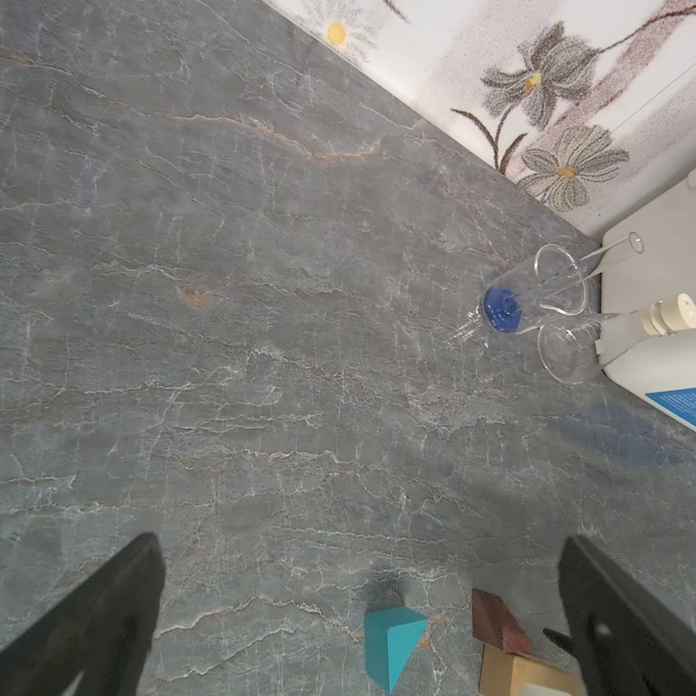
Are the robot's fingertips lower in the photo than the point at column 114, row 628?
No.
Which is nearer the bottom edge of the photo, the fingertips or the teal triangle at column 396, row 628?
The teal triangle at column 396, row 628.
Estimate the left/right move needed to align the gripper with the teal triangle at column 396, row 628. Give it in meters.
0.023 m to the right.
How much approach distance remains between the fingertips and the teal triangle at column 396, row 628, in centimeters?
7.5 cm.
